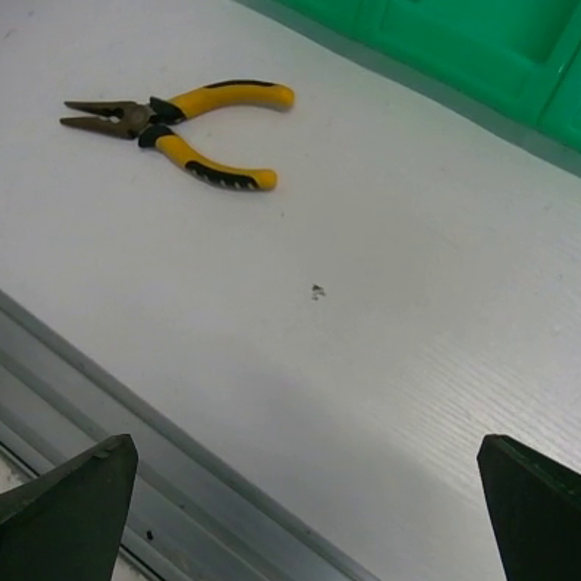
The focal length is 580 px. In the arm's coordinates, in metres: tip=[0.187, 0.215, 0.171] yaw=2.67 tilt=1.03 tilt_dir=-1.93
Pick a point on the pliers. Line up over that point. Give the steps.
Pliers: at (124, 118)
Spot straight below the gripper: (365, 454)
Gap right in the image ≈ -0.151 m
Gap up in the image ≈ 0.217 m
Image right, in the arm's axes = (cos(yaw), sin(yaw)) = (cos(2.67), sin(2.67)) = (-0.891, 0.454)
Image up, in the arm's axes = (-sin(yaw), cos(yaw)) = (-0.454, -0.891)
Move = gap right × image right + gap up × image up = -0.151 × (-0.891, 0.454) + 0.217 × (-0.454, -0.891) = (0.036, -0.262) m
New position = tip + move = (0.187, 0.215) + (0.036, -0.262) = (0.223, -0.047) m
Distance to move = √(0.036² + (-0.262)²) = 0.264 m
Already lined up (within 0.02 m)? 0.264 ≥ 0.02, so no
